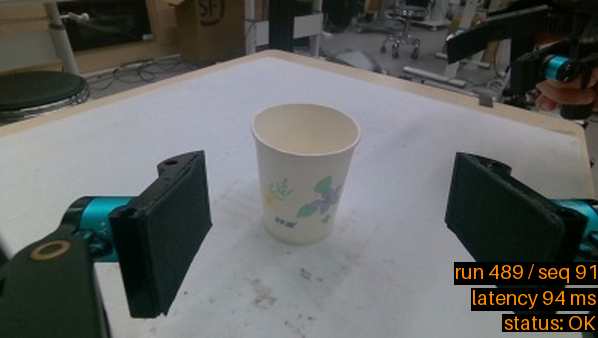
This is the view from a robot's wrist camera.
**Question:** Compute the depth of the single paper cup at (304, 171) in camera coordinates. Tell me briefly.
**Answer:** Depth: 19.4 centimeters.

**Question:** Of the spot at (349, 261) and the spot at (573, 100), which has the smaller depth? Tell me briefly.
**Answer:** The spot at (349, 261).

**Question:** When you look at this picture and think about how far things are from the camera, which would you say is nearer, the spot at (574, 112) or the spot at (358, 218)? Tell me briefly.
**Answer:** The spot at (358, 218).

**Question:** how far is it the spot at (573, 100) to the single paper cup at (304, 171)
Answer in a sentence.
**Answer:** It comes to 27.6 centimeters.

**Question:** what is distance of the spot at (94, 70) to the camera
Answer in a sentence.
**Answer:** I'd estimate 228.3 centimeters.

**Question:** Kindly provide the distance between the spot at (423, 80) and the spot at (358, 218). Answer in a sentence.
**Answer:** It comes to 243.9 centimeters.

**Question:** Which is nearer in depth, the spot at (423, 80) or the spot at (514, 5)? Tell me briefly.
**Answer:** The spot at (514, 5).

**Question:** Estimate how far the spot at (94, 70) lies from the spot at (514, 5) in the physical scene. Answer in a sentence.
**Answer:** They're about 263.0 centimeters apart.

